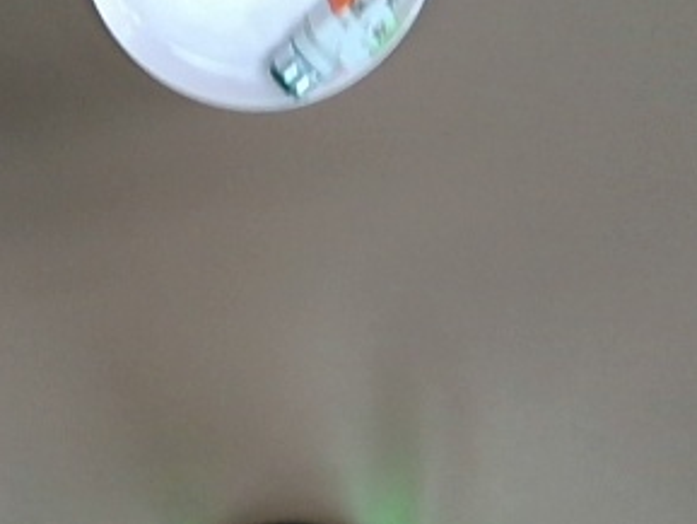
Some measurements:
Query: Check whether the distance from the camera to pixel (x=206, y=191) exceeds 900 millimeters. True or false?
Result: false
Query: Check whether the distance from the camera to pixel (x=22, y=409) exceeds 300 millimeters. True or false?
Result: true
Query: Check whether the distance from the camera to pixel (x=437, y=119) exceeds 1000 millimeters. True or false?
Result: false
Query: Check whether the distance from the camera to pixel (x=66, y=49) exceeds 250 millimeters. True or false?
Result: true
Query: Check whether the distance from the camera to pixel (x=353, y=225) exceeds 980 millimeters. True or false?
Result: false
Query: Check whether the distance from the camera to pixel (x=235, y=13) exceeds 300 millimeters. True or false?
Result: true
